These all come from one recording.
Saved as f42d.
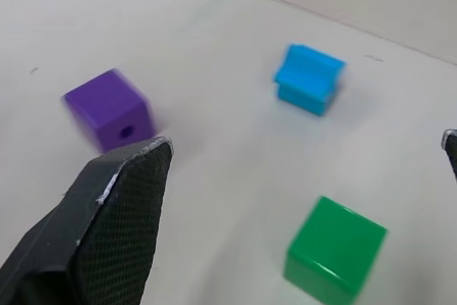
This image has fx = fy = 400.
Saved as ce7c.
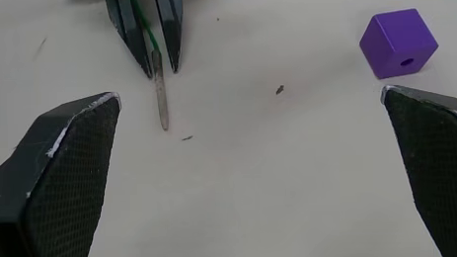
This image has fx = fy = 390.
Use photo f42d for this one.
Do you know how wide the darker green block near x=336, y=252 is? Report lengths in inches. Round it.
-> 1 in
